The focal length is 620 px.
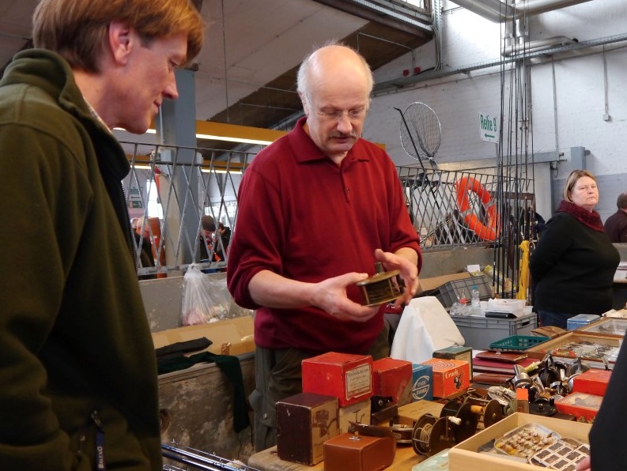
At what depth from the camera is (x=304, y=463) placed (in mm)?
1181

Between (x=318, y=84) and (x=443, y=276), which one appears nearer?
(x=318, y=84)

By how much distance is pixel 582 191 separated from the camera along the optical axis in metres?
3.39

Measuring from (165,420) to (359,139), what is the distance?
133 cm

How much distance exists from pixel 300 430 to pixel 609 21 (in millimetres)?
8832

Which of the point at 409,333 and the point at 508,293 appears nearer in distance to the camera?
the point at 409,333

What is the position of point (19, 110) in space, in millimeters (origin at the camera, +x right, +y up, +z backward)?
(-335, 143, -703)

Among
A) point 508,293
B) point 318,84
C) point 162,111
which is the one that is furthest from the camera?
point 162,111

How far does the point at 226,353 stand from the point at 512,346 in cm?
145

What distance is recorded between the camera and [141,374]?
0.84 m

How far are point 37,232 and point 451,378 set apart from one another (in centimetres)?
116

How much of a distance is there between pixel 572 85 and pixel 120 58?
902 cm

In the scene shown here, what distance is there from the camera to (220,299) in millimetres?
3422

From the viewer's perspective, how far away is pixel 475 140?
9852 millimetres

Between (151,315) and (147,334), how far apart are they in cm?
244

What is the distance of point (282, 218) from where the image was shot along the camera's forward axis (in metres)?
1.56

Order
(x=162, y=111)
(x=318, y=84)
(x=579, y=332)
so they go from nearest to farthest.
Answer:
(x=318, y=84) → (x=579, y=332) → (x=162, y=111)

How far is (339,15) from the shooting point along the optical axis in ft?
29.8

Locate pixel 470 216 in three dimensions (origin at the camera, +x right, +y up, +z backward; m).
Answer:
(1.54, 0.18, -6.03)

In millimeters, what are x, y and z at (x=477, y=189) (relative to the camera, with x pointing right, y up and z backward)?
(1636, 462, -6164)

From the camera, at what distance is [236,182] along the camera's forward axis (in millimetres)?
12383

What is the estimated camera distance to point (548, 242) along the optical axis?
11.2ft
